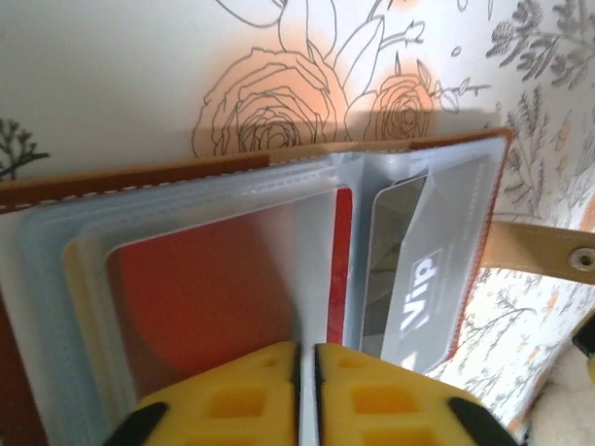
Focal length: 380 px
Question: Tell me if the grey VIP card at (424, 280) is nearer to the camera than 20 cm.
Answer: Yes

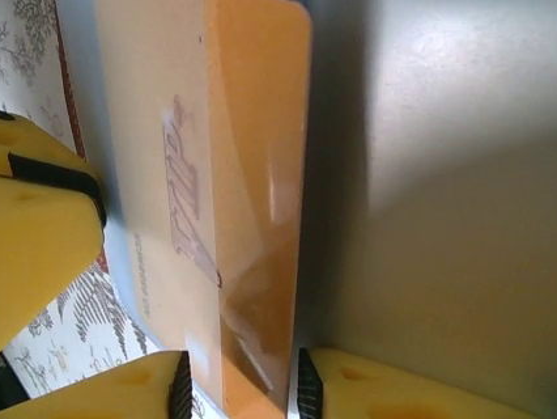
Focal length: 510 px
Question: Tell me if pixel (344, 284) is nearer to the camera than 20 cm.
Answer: Yes

